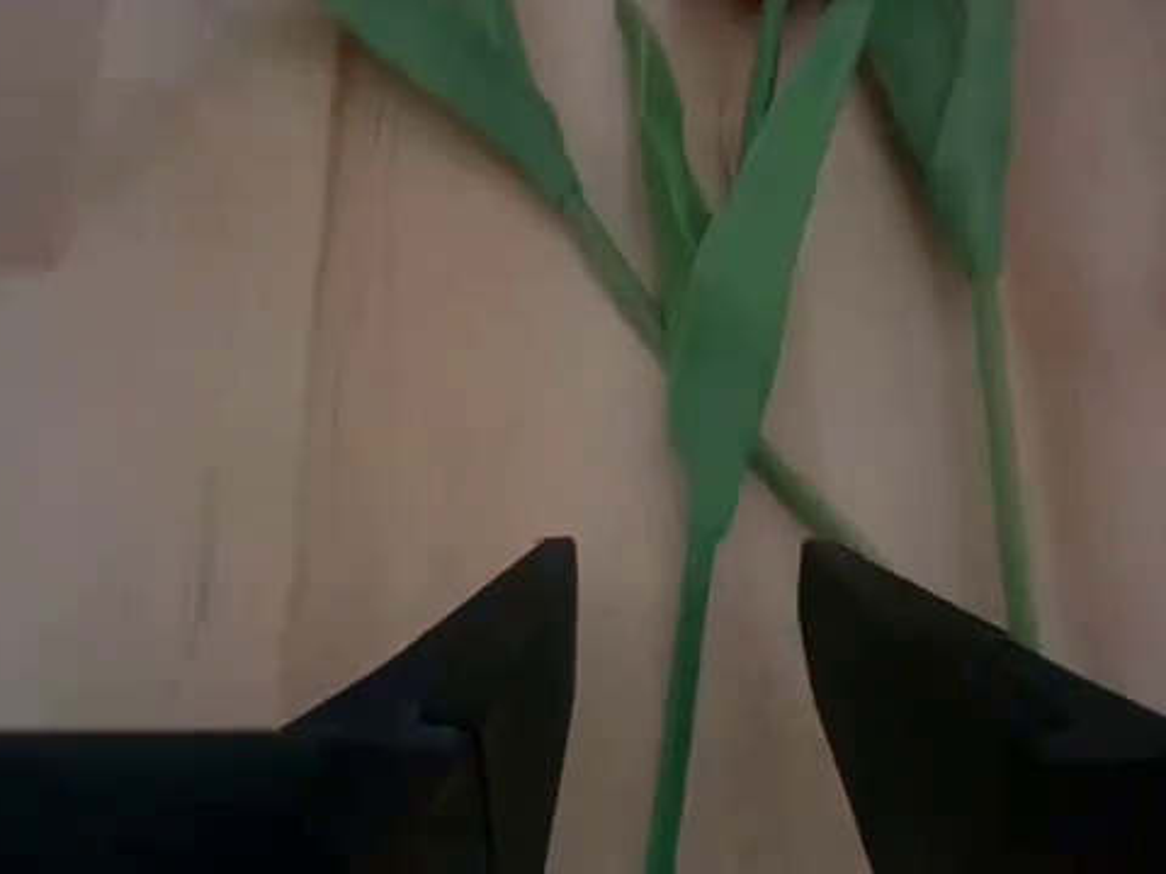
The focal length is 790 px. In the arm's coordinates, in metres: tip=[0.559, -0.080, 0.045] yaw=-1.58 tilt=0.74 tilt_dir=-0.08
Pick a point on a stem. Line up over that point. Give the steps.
Stem: at (987, 294)
Going straight down, the gripper lands at: (673, 619)
Offset right in the image ~ 0.063 m
Offset up in the image ~ 0.064 m
Image right, in the arm's axes = (cos(yaw), sin(yaw)) = (cos(-1.58), sin(-1.58)) = (-0.009, -1.000)
Image up, in the arm's axes = (-sin(yaw), cos(yaw)) = (1.000, -0.009)
Move = offset right * image right + offset up * image up = 0.063 * (-0.009, -1.000) + 0.064 * (1.000, -0.009) = (0.063, -0.064) m
New position = tip + move = (0.559, -0.080) + (0.063, -0.064) = (0.622, -0.144) m
Length of the move = sqrt(0.063**2 + (-0.064)**2) = 0.090 m
Lined up before moving (within 0.02 m)? 0.090 >= 0.02, so no
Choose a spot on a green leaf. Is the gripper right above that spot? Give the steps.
Green leaf: at (678, 207)
Going straight down, the gripper lands at: (673, 619)
Offset right in the image ~ 0.002 m
Offset up in the image ~ 0.080 m
Image right, in the arm's axes = (cos(yaw), sin(yaw)) = (cos(-1.58), sin(-1.58)) = (-0.009, -1.000)
Image up, in the arm's axes = (-sin(yaw), cos(yaw)) = (1.000, -0.009)
Move = offset right * image right + offset up * image up = 0.002 * (-0.009, -1.000) + 0.080 * (1.000, -0.009) = (0.080, -0.003) m
New position = tip + move = (0.559, -0.080) + (0.080, -0.003) = (0.639, -0.083) m
Length of the move = sqrt(0.080**2 + (-0.003)**2) = 0.080 m
Lined up (within 0.02 m)? 0.080 >= 0.02, so no
